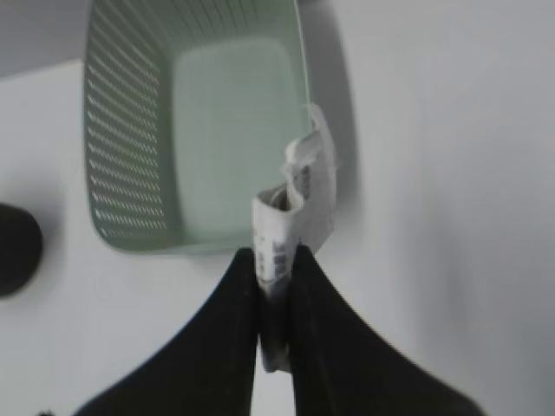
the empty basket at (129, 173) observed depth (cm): 31.8
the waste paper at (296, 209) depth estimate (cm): 10.5
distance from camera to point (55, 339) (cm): 33.8
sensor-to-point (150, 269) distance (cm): 33.4
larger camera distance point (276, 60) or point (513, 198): point (276, 60)
